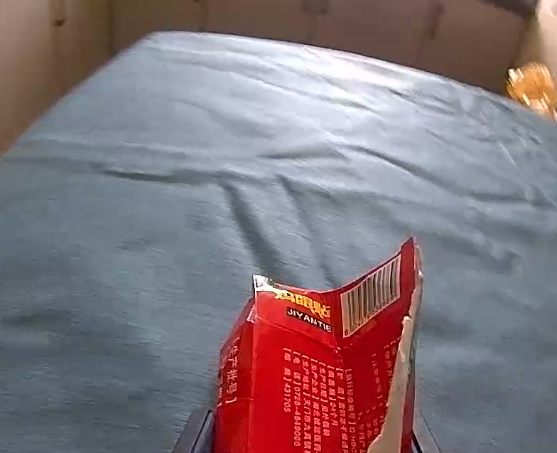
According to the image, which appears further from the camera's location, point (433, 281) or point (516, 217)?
point (516, 217)

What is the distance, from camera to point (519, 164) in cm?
30.7

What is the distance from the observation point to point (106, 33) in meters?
1.396

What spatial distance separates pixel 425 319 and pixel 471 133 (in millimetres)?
223

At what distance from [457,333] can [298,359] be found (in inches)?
3.89

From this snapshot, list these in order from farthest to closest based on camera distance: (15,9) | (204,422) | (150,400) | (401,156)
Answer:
(15,9) → (401,156) → (150,400) → (204,422)

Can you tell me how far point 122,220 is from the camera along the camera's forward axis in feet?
0.641

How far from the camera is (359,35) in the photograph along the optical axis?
4.440 feet

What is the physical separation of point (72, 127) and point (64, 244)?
0.115 m

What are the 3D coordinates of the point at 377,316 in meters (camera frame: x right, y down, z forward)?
(0.024, 0.022, 0.103)

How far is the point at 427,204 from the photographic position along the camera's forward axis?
23.8cm

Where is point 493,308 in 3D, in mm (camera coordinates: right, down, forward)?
(99, 35, 182)

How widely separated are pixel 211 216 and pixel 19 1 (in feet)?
3.659

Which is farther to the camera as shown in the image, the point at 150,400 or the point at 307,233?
the point at 307,233

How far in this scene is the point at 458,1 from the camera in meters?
1.224

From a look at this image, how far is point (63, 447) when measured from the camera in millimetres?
111

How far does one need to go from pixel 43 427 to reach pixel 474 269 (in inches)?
7.83

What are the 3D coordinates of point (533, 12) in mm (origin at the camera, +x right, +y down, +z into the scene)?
(826, -771, 1168)

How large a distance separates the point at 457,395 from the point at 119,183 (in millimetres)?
188

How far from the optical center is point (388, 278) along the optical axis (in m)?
0.107

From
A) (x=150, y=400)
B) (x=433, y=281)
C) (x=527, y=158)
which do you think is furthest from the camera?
(x=527, y=158)

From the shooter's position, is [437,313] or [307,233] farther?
[307,233]

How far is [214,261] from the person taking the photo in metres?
0.182
